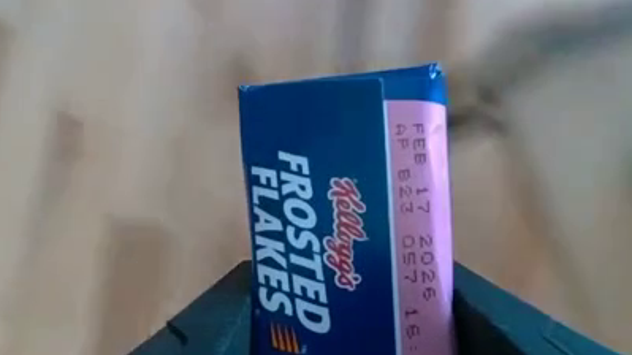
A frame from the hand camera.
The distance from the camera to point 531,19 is 38.4 cm.
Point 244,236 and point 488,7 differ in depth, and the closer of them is point 244,236.
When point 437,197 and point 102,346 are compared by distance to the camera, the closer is point 437,197.
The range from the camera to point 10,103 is 32.0 cm.
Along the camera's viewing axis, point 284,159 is 8.5 cm out.
